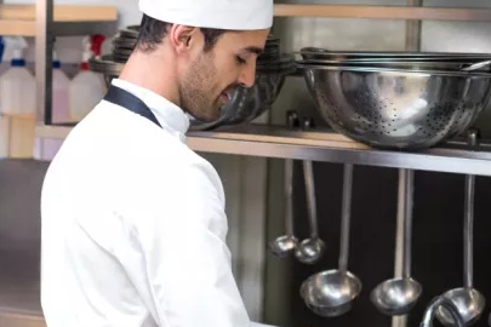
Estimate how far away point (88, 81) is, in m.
4.182
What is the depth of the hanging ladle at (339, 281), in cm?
377.4
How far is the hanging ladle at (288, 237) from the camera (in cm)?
394.3
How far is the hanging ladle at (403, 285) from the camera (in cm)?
369.2
